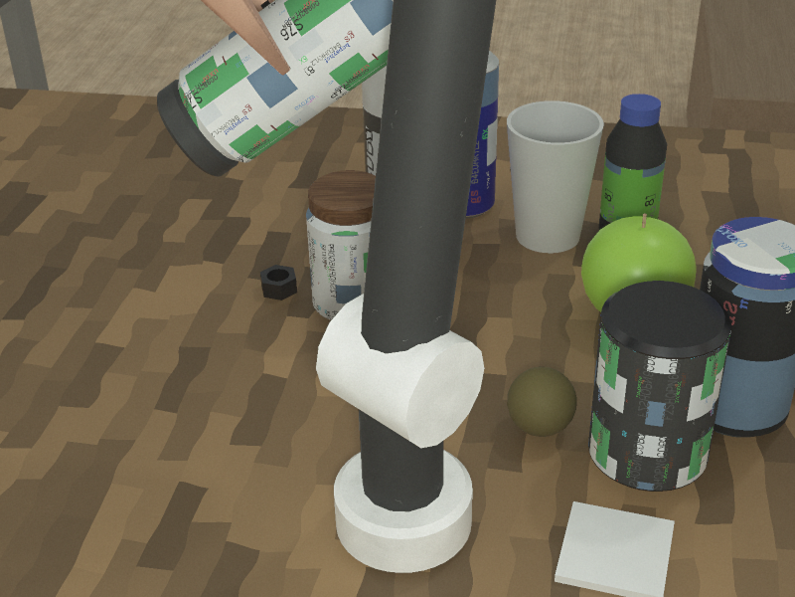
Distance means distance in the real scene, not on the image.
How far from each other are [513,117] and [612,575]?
389mm

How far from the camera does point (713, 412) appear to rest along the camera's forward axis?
2.272 feet

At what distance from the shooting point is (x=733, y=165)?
104.4cm

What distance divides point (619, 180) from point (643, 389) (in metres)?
0.287

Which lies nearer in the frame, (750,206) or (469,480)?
(469,480)

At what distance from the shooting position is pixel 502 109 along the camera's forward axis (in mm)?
3124

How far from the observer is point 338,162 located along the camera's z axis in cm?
106.3

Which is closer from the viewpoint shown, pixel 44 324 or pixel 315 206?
pixel 315 206

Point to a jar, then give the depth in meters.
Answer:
(339, 238), 0.812 meters

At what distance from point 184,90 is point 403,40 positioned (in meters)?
0.158

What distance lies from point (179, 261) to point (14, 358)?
158 mm

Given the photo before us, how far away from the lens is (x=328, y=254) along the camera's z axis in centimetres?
82.3

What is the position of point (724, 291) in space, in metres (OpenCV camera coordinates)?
(0.194, -0.004, 0.696)

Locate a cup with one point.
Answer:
[552, 171]

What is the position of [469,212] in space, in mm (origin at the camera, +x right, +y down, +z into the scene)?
(59, -71, 972)

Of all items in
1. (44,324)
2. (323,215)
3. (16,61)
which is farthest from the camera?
(16,61)

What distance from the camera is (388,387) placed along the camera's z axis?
0.594 m

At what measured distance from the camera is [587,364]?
2.683ft

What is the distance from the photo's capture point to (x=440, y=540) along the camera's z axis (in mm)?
655
